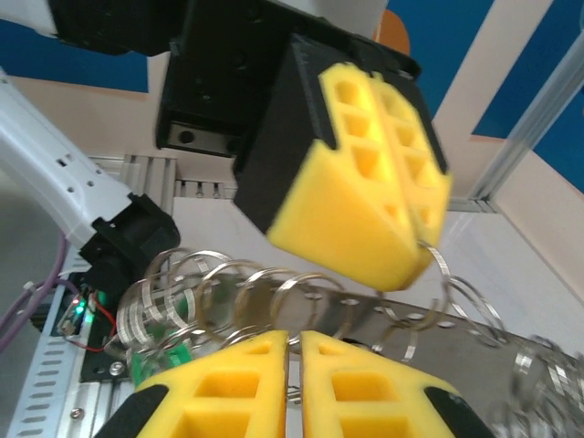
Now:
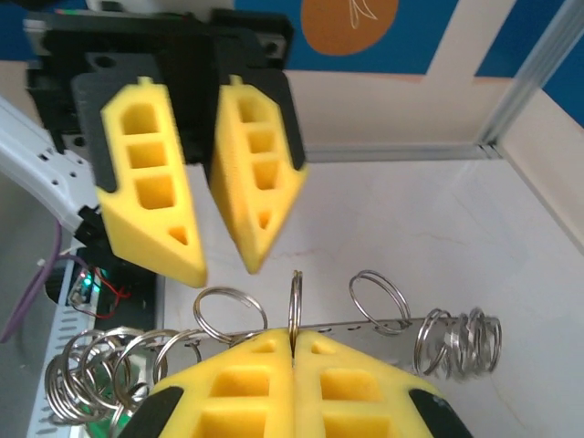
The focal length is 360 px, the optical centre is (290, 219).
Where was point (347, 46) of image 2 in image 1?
hidden
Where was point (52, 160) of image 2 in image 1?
[70, 166]
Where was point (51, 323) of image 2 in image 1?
[32, 355]
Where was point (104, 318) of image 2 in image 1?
[96, 352]
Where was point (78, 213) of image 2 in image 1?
[92, 225]
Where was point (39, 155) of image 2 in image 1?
[57, 160]
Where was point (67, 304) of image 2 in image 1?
[55, 333]
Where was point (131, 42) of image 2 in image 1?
moved
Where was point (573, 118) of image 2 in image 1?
[564, 177]
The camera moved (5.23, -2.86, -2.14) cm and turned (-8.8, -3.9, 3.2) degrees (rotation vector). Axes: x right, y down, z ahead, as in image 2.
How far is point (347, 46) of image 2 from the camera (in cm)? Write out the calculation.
In image 1: hidden, so can't triangulate
Depth ≈ 61.8 cm
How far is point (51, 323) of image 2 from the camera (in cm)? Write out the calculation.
In image 1: (32, 355)
Lens distortion: small
With the camera's turn undone = (32, 355) rotated by (8.8, 3.9, -3.2) degrees = (84, 303)
Shift in x = 84 - 51 = 33 px
Pixels from centre = 84 - 290 = -206 px
Depth = (focal length * move right - pixels from centre * move ahead) / shift = (360 * 5.23 - (-206) * (-2.14)) / 33 = (1882.8 - 440.84) / 33 = 1441.96 / 33 = 43.7 cm
